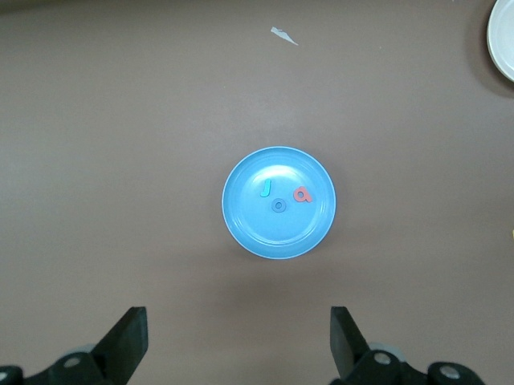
lens-to-blue plate seen at (x=279, y=192) distance ... 0.55m
the blue plate seen at (x=279, y=192) vertical offset from gripper line, end-effector frame ... up by 0.03m
the blue plate seen at (x=279, y=192) left/right of gripper ... right
